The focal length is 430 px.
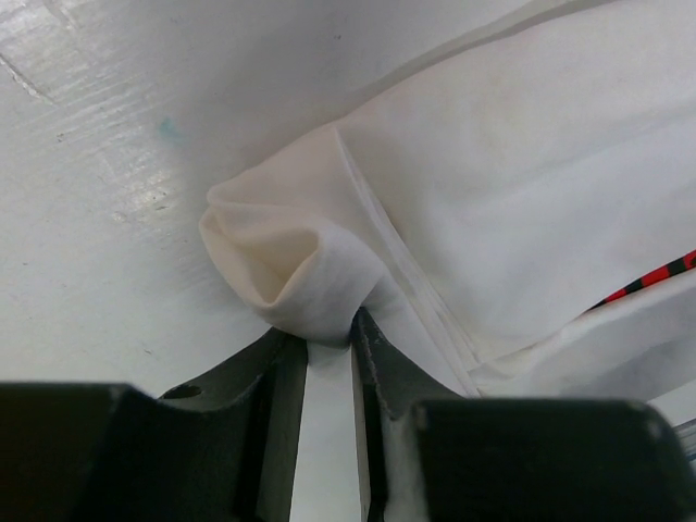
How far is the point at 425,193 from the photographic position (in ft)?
0.42

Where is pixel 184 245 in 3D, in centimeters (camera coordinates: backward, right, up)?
(-12.6, -4.8, 0.5)

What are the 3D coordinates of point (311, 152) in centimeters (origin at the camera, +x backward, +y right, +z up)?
(-11.6, -0.9, 3.0)

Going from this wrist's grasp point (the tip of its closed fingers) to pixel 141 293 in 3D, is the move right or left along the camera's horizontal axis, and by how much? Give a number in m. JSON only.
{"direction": "left", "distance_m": 0.058}

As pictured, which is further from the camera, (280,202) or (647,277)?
(647,277)

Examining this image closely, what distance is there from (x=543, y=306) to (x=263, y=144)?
0.12 metres

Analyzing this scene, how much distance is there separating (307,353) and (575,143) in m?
0.11

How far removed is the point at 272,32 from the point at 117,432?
0.09 metres

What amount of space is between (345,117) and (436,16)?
32mm

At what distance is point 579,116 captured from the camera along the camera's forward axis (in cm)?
11.8

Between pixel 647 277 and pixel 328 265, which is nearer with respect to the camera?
pixel 328 265

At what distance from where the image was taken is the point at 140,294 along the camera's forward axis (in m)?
0.13

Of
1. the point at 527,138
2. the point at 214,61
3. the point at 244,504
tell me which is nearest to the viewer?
the point at 244,504

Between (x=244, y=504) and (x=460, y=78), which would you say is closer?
(x=244, y=504)

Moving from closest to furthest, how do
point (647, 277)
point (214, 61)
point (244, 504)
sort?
point (244, 504), point (214, 61), point (647, 277)

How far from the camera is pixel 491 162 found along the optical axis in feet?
0.40

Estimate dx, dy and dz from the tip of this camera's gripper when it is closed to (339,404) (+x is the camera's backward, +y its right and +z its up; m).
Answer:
(-0.047, 0.003, -0.047)

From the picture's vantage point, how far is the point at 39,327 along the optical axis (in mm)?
132

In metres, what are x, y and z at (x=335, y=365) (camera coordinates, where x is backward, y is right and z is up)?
(-0.180, -0.005, -0.043)

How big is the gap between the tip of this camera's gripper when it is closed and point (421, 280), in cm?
3.5

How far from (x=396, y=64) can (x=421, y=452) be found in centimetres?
9.9

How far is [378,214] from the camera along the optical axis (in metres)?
0.13

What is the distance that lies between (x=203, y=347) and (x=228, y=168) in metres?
0.07

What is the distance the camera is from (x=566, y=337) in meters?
0.19

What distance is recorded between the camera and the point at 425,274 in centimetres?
15.2

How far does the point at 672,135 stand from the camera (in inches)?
5.05

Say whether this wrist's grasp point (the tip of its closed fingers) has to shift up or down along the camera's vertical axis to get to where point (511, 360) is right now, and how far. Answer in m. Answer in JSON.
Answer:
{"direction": "down", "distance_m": 0.025}
